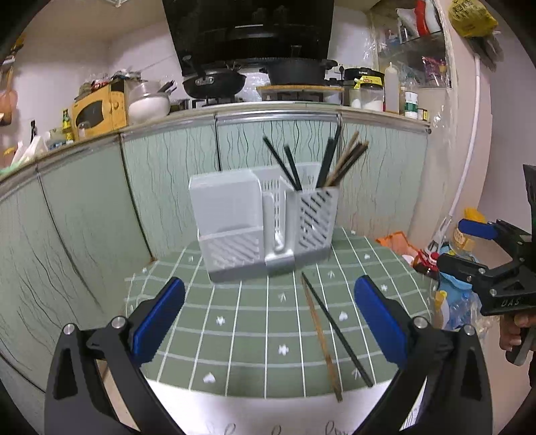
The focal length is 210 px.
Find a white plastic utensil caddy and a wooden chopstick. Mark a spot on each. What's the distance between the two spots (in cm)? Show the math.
White plastic utensil caddy: at (257, 227), depth ≈ 32.3 cm
Wooden chopstick: at (334, 378), depth ≈ 20.1 cm
Difference in the image plane ≈ 21.9 cm
Depth difference = 32.3 − 20.1 = 12.2 cm
Total distance = √(difference in the image plane² + depth difference²) = √(21.9² + 12.2²) = 25.1 cm
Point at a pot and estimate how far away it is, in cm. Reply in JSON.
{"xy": [285, 70], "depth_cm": 74.9}
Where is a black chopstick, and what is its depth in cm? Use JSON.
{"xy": [358, 364], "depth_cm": 21.2}
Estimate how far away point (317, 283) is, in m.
0.355
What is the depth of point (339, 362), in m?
0.220
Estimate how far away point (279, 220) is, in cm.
32.7
